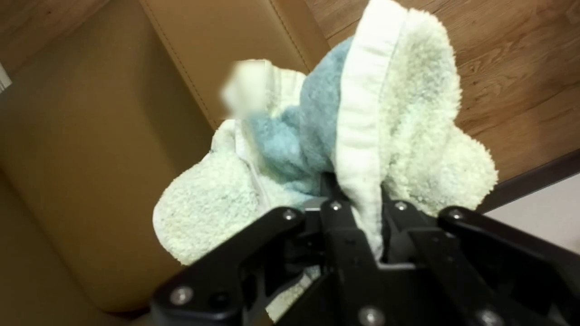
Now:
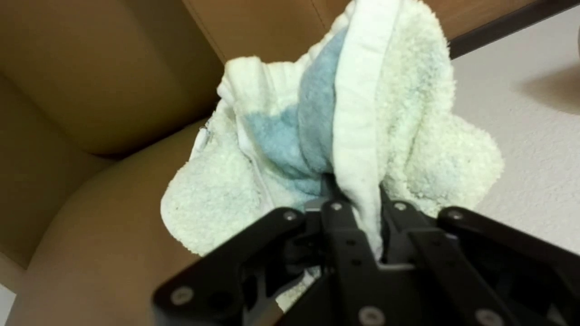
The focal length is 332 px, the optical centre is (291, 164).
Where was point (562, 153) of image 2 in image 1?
out of view
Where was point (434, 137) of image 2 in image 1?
moved
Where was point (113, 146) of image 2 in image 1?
[130, 304]
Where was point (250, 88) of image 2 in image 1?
moved
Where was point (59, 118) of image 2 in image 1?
[83, 273]
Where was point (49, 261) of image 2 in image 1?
out of view
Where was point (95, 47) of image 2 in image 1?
[137, 205]
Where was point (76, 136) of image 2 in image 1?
[95, 292]
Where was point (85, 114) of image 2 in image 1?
[110, 270]
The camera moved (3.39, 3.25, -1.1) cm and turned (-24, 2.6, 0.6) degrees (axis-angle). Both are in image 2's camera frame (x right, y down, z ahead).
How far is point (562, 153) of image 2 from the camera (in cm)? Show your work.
Match in image 1: out of view, so can't triangulate
Depth ≈ 45.7 cm
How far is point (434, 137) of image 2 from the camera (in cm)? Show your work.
Match in image 1: it moved, so can't triangulate
Depth ≈ 15.8 cm
